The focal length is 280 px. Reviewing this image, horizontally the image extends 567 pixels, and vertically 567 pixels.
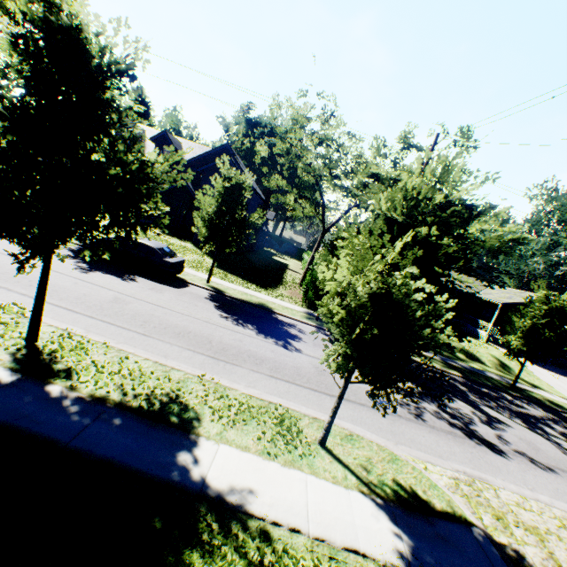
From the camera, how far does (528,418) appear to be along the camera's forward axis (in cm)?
1311

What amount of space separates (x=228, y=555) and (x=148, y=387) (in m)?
3.67

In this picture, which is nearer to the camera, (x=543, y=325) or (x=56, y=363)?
(x=56, y=363)

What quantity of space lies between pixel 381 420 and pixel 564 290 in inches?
3589

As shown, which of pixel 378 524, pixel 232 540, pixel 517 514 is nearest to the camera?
pixel 232 540

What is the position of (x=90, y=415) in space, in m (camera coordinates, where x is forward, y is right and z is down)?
(5.10, -3.47, 2.38)

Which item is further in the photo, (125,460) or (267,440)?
(267,440)

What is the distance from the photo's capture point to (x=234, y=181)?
15078 millimetres

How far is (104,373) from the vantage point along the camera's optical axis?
6281 millimetres

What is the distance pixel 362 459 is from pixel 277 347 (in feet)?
18.2

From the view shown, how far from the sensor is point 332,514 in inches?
189

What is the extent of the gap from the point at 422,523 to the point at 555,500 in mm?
5305

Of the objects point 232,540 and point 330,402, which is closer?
point 232,540

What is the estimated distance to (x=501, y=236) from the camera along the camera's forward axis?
469cm

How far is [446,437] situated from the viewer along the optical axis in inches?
347

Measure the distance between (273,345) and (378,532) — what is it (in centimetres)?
714

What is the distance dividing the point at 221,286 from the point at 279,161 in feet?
36.4

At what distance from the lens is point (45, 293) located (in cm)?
636

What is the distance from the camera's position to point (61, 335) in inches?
280

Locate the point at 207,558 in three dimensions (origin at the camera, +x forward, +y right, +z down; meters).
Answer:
(3.53, -0.94, 3.43)

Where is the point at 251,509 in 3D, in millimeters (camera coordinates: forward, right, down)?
(4395, -501, 3509)

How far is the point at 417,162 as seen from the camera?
495 cm

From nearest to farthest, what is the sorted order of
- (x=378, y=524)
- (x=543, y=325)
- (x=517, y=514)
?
(x=378, y=524)
(x=517, y=514)
(x=543, y=325)
